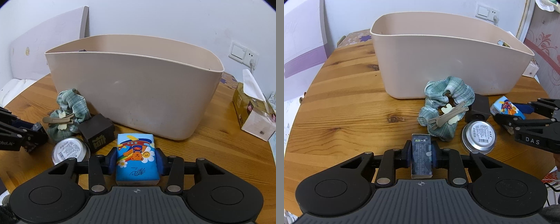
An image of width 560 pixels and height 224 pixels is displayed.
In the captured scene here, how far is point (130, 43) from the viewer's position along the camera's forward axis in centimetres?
28.8

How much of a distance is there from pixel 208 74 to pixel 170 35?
1.829 feet

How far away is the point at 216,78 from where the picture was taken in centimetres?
10.4

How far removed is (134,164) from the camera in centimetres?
11.7

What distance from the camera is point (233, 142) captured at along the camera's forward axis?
0.616 ft

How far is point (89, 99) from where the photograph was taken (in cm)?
17.8

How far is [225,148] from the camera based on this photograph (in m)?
0.178

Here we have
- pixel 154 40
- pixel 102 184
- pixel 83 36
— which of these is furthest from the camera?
pixel 83 36

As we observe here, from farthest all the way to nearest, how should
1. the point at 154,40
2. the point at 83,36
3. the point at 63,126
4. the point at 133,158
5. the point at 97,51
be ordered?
the point at 83,36, the point at 97,51, the point at 154,40, the point at 63,126, the point at 133,158

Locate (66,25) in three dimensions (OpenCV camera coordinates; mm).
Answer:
(-449, -601, 550)

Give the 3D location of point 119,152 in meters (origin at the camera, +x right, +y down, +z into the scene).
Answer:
(-0.018, 0.032, 0.127)

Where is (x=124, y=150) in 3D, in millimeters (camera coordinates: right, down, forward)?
(-13, 30, 129)

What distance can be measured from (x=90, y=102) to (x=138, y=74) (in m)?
0.096

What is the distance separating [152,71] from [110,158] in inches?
3.43

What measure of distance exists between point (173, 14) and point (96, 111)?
58.2 cm

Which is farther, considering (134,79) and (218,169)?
(134,79)

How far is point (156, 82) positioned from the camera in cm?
12.2

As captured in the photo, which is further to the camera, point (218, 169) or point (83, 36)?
point (83, 36)

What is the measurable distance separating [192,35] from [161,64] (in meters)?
0.555

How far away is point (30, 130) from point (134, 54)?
11.38 inches

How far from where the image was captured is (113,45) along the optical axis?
305mm

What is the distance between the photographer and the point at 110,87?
5.82 inches

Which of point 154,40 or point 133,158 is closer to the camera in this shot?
point 133,158
